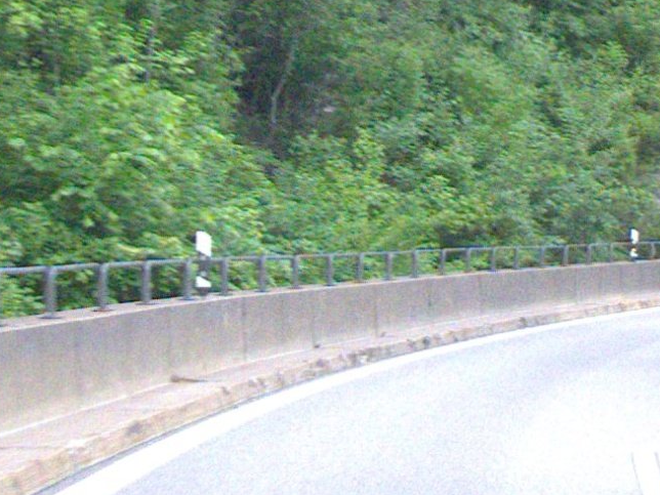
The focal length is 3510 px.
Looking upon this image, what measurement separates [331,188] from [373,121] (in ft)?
27.9

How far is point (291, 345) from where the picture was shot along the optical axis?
3815cm

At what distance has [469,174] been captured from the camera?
230 ft

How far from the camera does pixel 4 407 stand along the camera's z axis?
891 inches

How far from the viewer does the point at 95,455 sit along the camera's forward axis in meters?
21.9

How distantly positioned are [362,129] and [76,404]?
5436cm

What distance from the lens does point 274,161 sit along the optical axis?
69269 millimetres

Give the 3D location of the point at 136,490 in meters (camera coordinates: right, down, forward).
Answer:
(-1.14, 1.43, 20.73)

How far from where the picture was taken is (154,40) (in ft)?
209

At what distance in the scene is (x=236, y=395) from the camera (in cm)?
2921

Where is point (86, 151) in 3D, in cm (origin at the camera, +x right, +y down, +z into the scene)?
(-401, -157, 5790)

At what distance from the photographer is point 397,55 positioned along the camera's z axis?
3110 inches

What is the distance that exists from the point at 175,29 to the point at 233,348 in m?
31.1

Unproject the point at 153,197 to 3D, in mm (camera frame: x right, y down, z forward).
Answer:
(-2947, -832, 58594)

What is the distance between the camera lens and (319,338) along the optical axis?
40.0 meters
